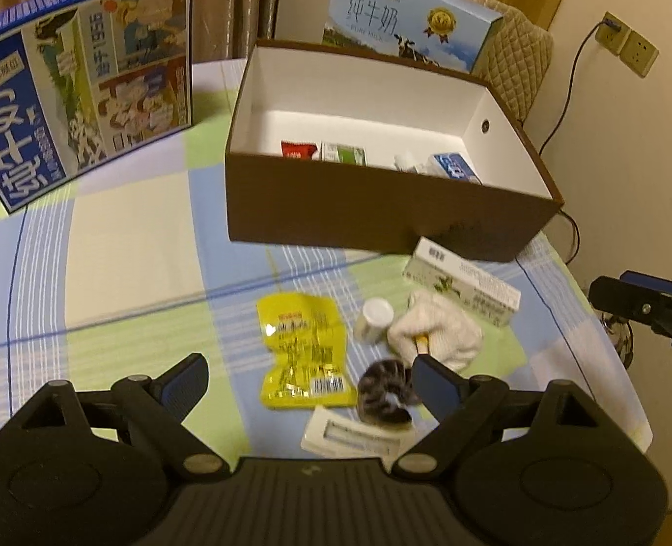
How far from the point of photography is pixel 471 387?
102 millimetres

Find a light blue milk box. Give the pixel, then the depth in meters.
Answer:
(408, 17), 0.471 meters

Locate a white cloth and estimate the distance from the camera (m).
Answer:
(438,329), 0.299 m

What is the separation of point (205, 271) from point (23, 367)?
211mm

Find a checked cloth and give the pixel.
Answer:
(124, 253)

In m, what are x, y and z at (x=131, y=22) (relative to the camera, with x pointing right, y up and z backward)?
(-0.203, 0.256, -0.264)

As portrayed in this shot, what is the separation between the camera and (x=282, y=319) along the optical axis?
1.011 ft

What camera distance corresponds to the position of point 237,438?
265 millimetres

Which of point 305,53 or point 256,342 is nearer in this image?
point 256,342

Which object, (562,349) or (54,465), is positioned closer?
(54,465)

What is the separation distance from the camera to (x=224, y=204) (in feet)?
1.268

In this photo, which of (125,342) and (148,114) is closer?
(125,342)

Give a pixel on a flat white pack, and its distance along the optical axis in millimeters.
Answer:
(350,435), 260 millimeters

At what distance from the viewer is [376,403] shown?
0.272 metres

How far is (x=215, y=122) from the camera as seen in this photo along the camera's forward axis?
459mm

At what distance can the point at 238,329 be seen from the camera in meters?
0.317

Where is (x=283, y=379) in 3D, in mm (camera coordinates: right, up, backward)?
(-43, -88, -291)

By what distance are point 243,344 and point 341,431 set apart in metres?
0.115

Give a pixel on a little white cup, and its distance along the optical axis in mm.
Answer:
(374, 319), 298 mm

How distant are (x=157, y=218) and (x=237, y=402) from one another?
214 mm

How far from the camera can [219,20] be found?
1129mm

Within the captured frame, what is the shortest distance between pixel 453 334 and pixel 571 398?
219 millimetres

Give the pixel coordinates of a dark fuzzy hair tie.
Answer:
(384, 395)
